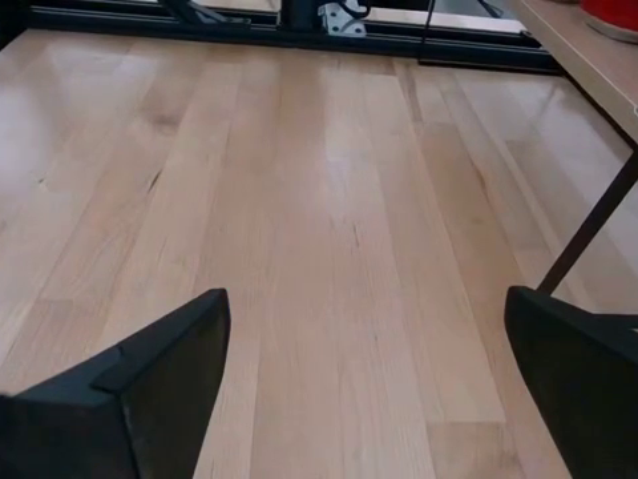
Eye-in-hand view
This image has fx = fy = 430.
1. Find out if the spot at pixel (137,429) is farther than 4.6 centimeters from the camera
Yes.
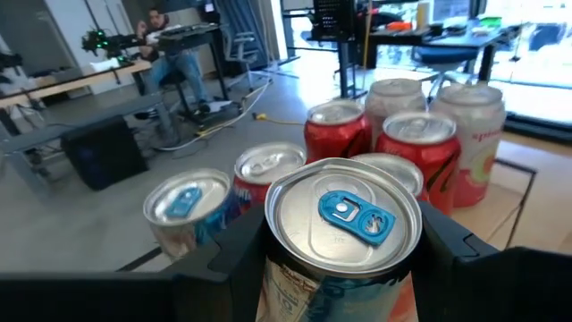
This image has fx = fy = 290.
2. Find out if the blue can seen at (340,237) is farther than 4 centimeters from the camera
Yes.
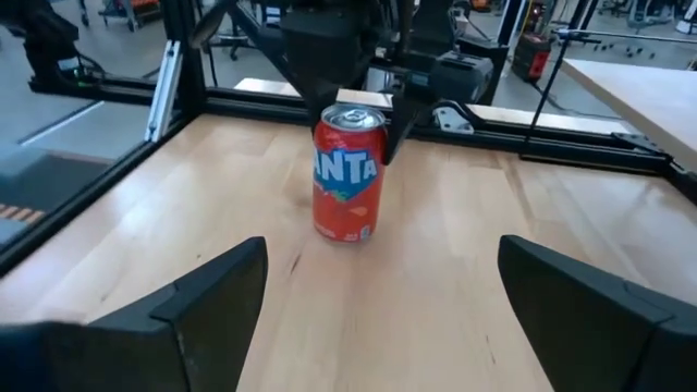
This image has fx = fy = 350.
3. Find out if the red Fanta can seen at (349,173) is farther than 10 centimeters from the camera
Yes.
